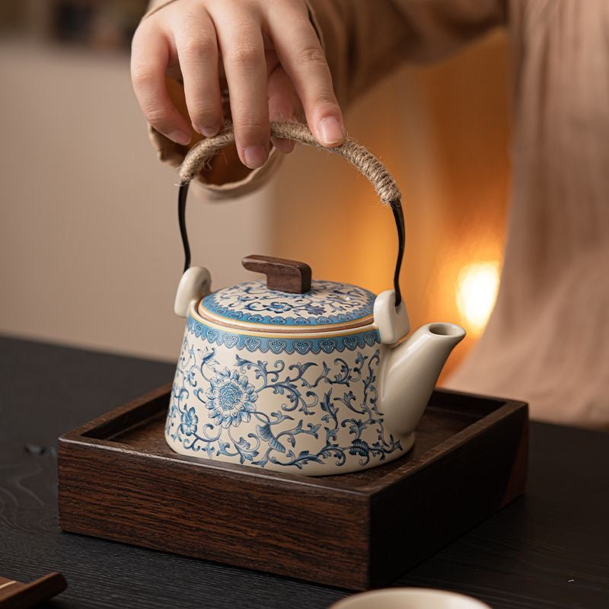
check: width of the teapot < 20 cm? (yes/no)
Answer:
Yes
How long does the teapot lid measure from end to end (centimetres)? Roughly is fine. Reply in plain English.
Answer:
Taking its longest dimension, the teapot lid measures about 8 cm.
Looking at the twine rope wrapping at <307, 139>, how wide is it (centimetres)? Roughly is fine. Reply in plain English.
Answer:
The estimated width of the twine rope wrapping at <307, 139> is 10 cm.
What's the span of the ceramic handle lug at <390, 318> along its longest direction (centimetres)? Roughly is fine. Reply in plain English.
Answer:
Judging from the image, the ceramic handle lug at <390, 318> is about 2 cm long.
